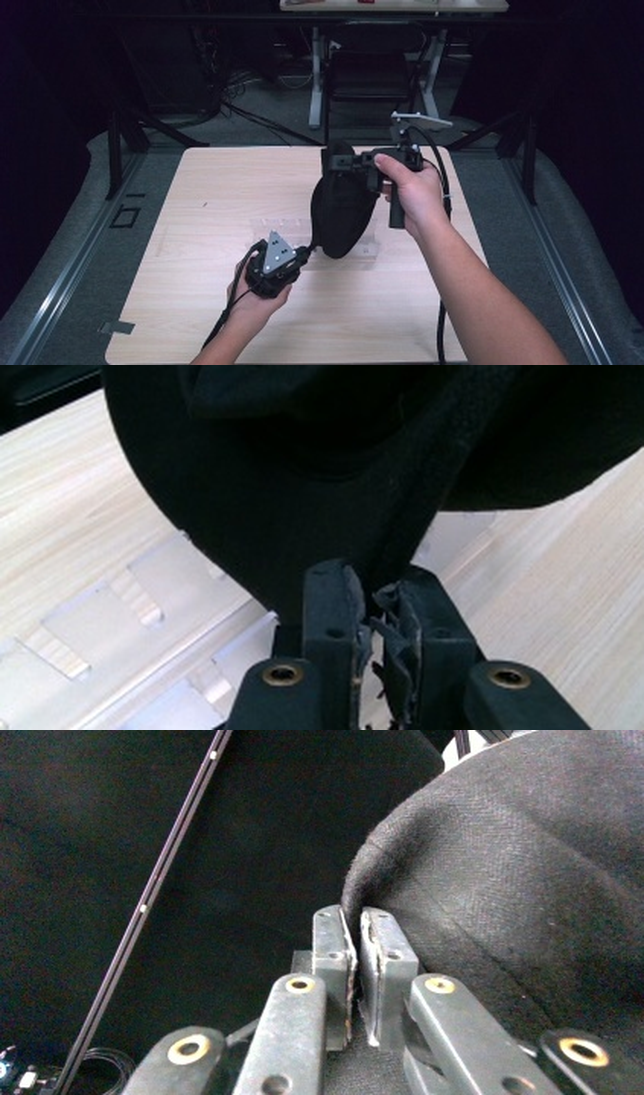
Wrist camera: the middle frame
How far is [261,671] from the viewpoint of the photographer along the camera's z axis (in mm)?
73

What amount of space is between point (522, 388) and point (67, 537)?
31.2 centimetres

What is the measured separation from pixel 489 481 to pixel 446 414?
4.2 centimetres

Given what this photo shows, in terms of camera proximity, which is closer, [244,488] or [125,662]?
[244,488]

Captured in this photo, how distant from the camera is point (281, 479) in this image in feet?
0.564

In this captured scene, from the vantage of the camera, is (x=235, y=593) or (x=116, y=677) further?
(x=235, y=593)

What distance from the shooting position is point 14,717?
7.67 inches

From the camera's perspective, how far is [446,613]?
85 millimetres

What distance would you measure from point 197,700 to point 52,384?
1.051 meters

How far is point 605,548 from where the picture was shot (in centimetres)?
27.2

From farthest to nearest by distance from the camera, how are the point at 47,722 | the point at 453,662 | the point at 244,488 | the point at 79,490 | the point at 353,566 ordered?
the point at 79,490
the point at 47,722
the point at 244,488
the point at 353,566
the point at 453,662

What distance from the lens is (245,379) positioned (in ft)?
0.431

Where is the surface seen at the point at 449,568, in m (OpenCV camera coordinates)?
(0.072, 0.012, 0.272)

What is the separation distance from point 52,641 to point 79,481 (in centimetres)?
20.4

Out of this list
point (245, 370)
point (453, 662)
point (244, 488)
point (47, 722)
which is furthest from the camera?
point (47, 722)

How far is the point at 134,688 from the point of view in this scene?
0.232 metres

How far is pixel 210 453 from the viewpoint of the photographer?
0.628 ft

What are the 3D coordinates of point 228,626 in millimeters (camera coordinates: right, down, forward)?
(-49, 41, 250)

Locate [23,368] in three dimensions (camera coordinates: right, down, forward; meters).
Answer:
(-0.607, -0.364, 1.007)

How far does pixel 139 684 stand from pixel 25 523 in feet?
0.582

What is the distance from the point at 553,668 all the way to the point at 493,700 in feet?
0.599

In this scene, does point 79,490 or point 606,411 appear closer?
point 606,411

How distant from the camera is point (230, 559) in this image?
196 mm
